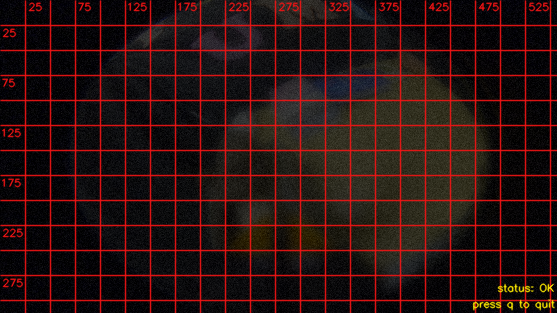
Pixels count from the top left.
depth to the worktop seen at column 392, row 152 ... 0.291 m.
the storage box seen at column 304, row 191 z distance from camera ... 0.251 m.
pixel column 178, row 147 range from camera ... 0.563 m.
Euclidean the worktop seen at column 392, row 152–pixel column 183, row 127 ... 0.897 m.
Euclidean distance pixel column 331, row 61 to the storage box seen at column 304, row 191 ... 0.848 m.
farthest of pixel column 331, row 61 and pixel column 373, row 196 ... Pixel column 331, row 61.
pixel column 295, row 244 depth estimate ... 0.087 m.
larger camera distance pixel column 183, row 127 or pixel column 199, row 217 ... Pixel column 183, row 127.
